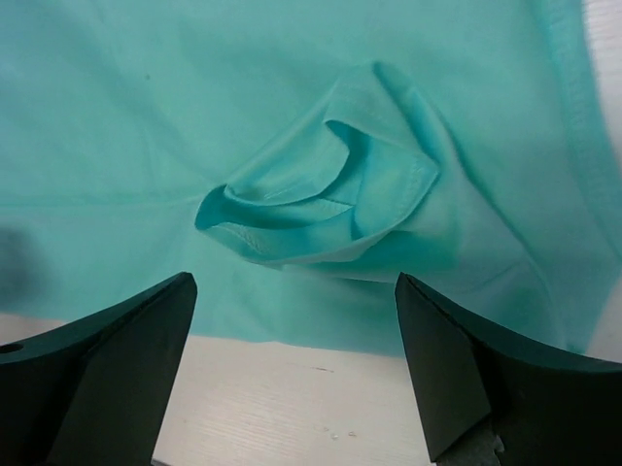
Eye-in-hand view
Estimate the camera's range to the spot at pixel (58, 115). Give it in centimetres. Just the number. 29.4
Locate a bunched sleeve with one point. (331, 194)
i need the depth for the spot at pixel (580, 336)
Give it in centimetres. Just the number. 17.8
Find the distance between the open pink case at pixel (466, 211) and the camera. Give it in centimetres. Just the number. not in the image
